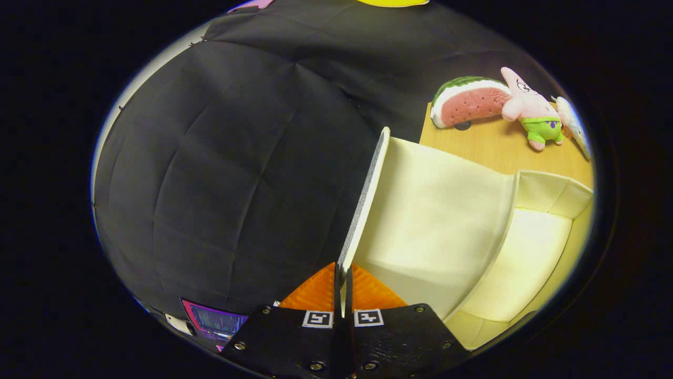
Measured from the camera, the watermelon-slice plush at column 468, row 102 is 28.3 cm away.
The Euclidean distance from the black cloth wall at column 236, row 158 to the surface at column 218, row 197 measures 16.9 cm.
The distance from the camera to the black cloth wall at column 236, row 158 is 50.3 cm.
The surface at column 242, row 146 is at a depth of 50.8 cm.
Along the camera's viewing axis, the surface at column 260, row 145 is 53.8 cm out.
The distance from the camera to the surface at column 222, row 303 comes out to 46.0 cm.
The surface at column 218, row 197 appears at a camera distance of 48.4 cm.
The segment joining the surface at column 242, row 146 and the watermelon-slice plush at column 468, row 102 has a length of 70.7 cm.
